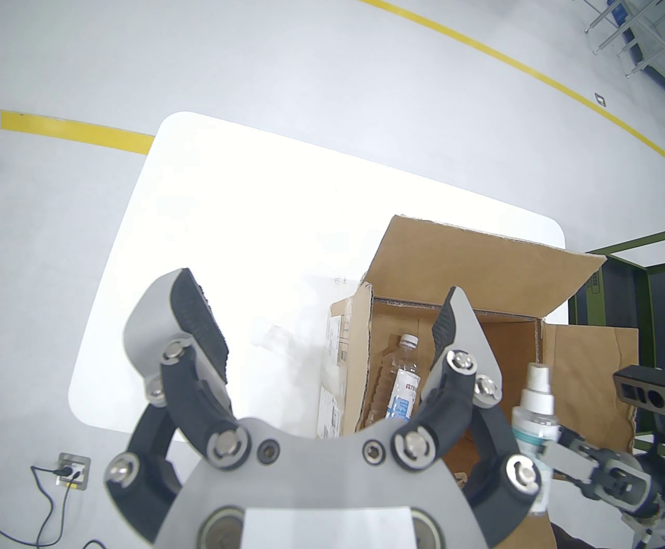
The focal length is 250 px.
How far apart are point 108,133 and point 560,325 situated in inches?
65.80

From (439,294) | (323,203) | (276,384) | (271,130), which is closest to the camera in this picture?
(439,294)

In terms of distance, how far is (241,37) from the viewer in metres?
1.271

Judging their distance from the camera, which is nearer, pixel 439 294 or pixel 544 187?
pixel 439 294

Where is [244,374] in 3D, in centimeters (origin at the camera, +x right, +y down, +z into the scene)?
(-13.4, 16.7, 42.2)

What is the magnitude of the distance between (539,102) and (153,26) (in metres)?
2.581

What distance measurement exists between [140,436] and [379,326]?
1.433 feet

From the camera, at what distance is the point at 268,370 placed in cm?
43.1

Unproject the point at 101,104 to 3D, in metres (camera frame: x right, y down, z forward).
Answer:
(-1.034, -0.802, 1.059)

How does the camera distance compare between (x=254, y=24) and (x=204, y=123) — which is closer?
(x=204, y=123)

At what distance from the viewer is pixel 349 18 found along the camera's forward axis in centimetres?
145.4

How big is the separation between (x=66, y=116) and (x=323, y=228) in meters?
1.439

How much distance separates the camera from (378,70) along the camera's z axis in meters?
1.422

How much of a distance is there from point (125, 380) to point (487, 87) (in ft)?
7.848

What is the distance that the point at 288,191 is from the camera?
49.8cm

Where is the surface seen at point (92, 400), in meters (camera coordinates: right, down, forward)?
(-0.369, 0.196, 0.370)

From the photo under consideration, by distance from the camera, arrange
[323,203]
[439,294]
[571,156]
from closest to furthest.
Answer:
[439,294] → [323,203] → [571,156]

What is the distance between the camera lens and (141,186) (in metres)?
0.443

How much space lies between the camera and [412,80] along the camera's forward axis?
146.2 cm

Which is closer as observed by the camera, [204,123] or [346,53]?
[204,123]

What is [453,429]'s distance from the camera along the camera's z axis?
0.203ft

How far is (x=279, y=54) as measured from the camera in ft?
4.262

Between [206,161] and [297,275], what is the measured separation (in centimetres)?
28.7
